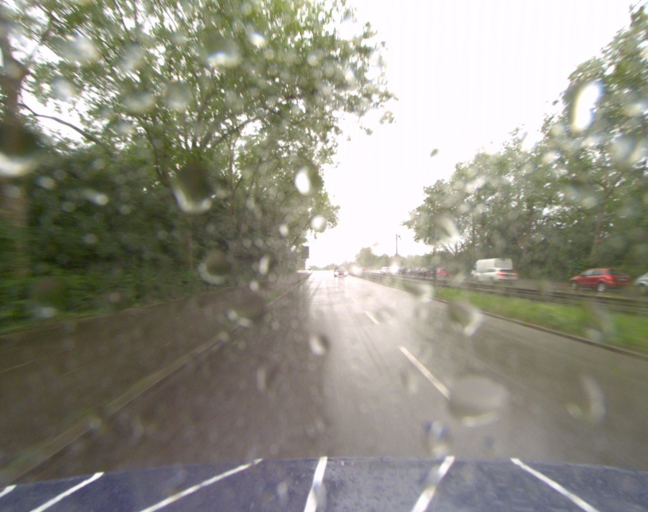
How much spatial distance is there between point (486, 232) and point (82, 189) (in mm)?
53612

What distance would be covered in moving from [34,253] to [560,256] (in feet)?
131

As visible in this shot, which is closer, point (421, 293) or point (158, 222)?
point (158, 222)

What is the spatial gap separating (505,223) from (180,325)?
155 feet

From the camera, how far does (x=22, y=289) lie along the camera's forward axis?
26.9 ft

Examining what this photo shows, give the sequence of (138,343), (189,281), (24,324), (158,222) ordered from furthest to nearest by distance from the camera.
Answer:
(189,281)
(158,222)
(24,324)
(138,343)

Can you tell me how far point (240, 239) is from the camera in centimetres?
2711

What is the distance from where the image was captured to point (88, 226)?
34.6 feet

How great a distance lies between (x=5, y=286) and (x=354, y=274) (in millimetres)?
52042

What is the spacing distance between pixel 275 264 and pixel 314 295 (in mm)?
25706

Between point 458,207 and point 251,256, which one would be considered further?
point 458,207

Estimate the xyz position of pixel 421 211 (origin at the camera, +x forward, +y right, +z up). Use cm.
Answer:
(6881, 1777, 804)

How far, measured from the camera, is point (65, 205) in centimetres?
1074

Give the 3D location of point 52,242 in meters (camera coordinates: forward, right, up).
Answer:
(9.51, -6.89, 0.34)

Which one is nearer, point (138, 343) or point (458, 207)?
point (138, 343)

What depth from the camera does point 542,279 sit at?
3974cm

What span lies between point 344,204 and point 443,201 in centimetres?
1516

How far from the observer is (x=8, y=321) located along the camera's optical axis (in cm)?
753

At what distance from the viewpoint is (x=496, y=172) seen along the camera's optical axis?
4129cm

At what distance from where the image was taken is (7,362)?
6.11 metres

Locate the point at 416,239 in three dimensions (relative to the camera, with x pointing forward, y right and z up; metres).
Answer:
(66.46, 16.50, 2.72)

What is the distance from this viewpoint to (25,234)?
923 cm

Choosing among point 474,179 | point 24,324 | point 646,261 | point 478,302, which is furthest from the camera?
point 474,179
